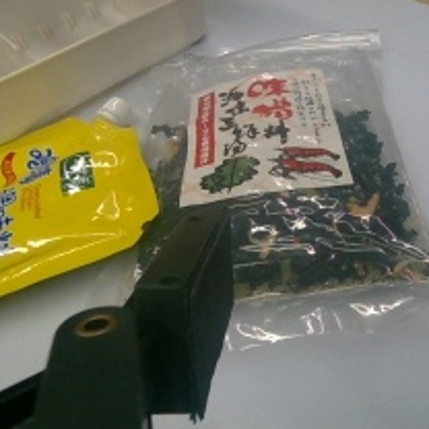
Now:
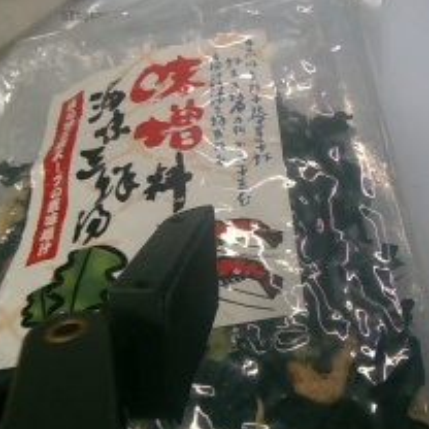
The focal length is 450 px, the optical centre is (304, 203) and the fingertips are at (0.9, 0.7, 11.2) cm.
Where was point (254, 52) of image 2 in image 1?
[317, 79]
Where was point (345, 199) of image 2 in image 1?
[370, 147]
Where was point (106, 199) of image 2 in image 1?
[241, 137]
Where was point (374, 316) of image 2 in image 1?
[387, 190]
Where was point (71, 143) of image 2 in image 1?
[212, 115]
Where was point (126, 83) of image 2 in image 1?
[243, 88]
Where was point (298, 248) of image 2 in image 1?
[348, 162]
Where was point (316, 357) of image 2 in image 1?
[359, 202]
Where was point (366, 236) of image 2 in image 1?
[381, 161]
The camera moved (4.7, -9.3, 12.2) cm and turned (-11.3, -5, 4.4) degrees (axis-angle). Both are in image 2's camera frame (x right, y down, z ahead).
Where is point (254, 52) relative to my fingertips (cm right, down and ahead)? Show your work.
In image 1: (317, 79)
Lens distortion: small
Corrected for the turn = (317, 79) rotated by (11.3, 5, -4.4) degrees = (345, -27)
Parallax in x = 345 - 254 = 91 px
Pixels from centre = 345 - 304 = 41 px
Depth = (focal length × move right - pixels from centre × move ahead) / parallax = (450 × 4.7 - 41 × 12.2) / 91 = (2115 - 500.2) / 91 = 1614.8 / 91 = 17.7 cm
Right of the camera = (x - centre x) × depth / focal length = (254 - 304) × 17.7 / 450 = -2.0 cm
Down from the camera = (y - centre y) × depth / focal length = (52 - 203) × 17.7 / 450 = -5.9 cm
From the fingertips = (right, down, depth) - fingertips = (-2.0, -5.9, 17.7) - (0.9, 0.7, 11.2) = (-2.9, -6.6, 6.5) cm
If I closed now, would that point be between the fingertips? no
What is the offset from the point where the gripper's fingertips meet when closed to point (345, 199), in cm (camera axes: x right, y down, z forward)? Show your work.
In image 1: (370, 147)
Lens distortion: small
Corrected for the turn = (370, 147) rotated by (11.3, 5, -4.4) degrees = (407, 45)
Parallax in y = 45 - 199 = -154 px
Pixels from centre = 45 - 203 = -158 px
Depth = (focal length × move down - pixels from centre × move ahead) / parallax = (450 × (-9.3) - (-158) × 12.2) / (-154) = (-4185 - (-1927.6)) / (-154) = -2257.4 / (-154) = 14.7 cm
Right of the camera = (x - centre x) × depth / focal length = (345 - 304) × 14.7 / 450 = 1.3 cm
Down from the camera = (y - centre y) × depth / focal length = (199 - 203) × 14.7 / 450 = -0.1 cm
From the fingertips = (right, down, depth) - fingertips = (1.3, -0.1, 14.7) - (0.9, 0.7, 11.2) = (0.4, -0.8, 3.5) cm
If I closed now, would that point be between the fingertips? no
